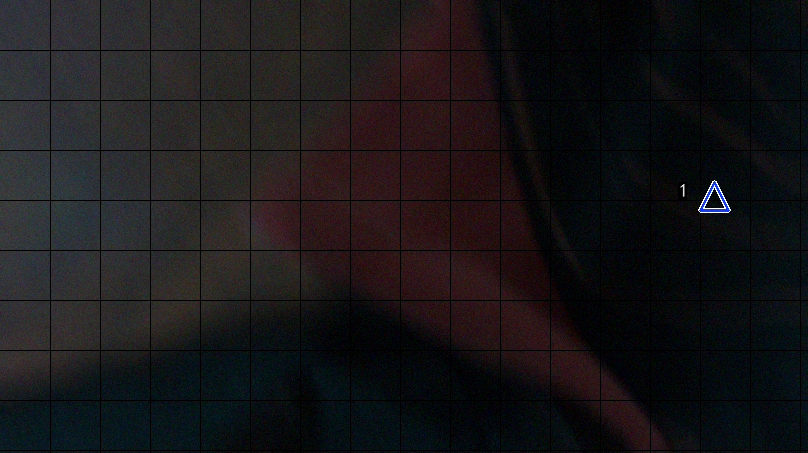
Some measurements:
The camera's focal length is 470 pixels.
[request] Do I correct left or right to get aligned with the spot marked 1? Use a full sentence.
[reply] The lateral correction needed for the spot marked 1 is to the right.
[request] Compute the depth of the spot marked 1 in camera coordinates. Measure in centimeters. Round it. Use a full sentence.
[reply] Looking through the camera, the spot marked 1 is about 8 cm away.
